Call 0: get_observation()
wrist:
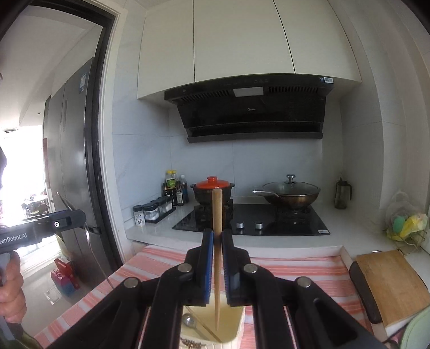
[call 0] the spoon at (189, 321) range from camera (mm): 312
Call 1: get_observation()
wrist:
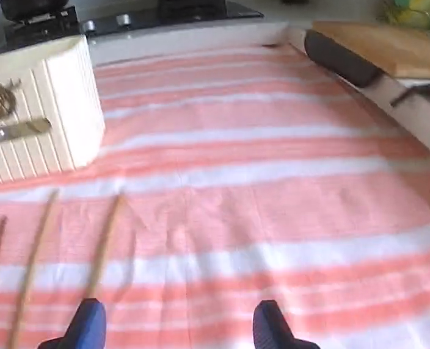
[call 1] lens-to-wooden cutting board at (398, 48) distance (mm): 465
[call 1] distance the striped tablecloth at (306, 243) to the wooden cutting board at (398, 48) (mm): 362
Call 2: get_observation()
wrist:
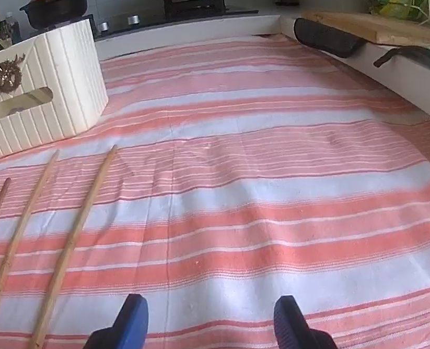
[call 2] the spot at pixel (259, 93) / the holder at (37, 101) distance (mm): 252
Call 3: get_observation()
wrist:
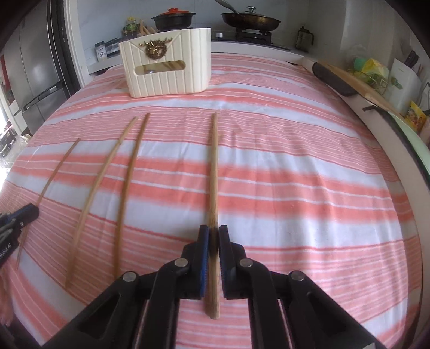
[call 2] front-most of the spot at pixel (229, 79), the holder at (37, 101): holder at (37, 101)
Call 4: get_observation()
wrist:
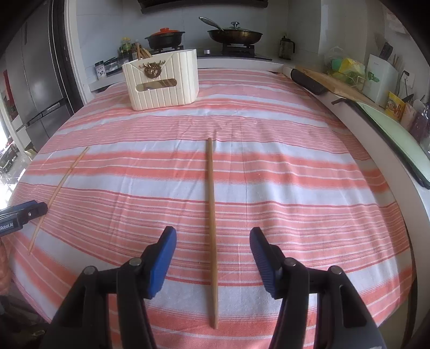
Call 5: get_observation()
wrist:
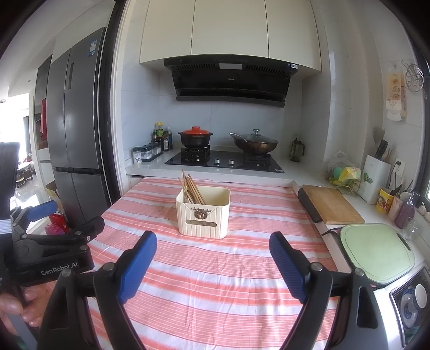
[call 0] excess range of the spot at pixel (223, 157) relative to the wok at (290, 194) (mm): 480
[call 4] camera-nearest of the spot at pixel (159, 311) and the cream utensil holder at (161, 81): spot at pixel (159, 311)
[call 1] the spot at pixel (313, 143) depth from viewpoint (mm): 392
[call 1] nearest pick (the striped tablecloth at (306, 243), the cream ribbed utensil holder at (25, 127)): striped tablecloth
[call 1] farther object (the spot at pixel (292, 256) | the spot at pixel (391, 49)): spot at pixel (391, 49)
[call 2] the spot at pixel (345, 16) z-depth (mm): 514
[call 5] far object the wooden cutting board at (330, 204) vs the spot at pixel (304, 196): spot at pixel (304, 196)
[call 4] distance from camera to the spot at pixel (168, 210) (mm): 164
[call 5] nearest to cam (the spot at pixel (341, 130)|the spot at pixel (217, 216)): spot at pixel (217, 216)
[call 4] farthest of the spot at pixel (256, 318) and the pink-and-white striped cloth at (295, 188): pink-and-white striped cloth at (295, 188)
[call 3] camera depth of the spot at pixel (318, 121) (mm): 235
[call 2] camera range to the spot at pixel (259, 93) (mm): 368
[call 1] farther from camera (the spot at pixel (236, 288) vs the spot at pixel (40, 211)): spot at pixel (40, 211)
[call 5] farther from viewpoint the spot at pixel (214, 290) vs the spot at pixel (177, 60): spot at pixel (177, 60)
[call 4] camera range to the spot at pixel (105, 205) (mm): 168
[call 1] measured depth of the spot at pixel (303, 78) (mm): 583
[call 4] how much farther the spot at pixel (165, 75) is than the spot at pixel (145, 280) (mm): 211
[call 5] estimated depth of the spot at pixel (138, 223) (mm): 550
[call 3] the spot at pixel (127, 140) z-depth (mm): 195
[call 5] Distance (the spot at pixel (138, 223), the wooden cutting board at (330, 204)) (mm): 766
